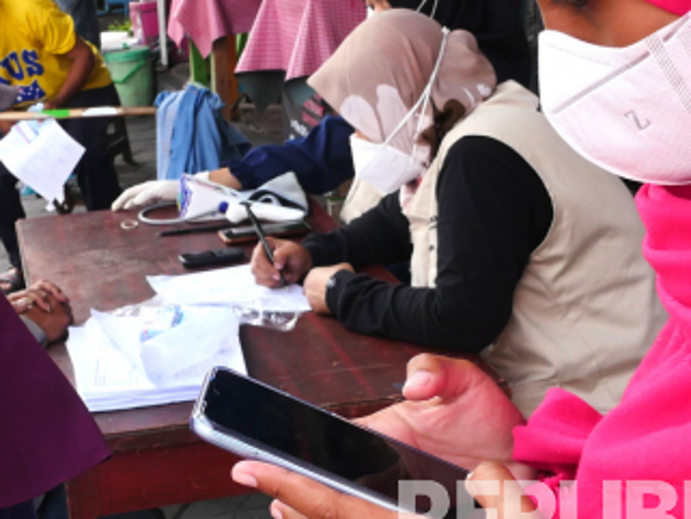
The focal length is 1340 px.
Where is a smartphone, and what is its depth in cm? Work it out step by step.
Pixel: (317, 444)
Endpoints: (199, 399), (470, 505)
Span in pixels = √((470 − 199)² + (505 − 399)²) = 291 px
Real span ≈ 16.4 cm
Depth = focal length × real span / span in pixels = 1340 × 16.4 / 291 = 75.5 cm
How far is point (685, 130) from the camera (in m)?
0.661
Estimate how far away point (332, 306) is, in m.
1.276
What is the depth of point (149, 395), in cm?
112.2
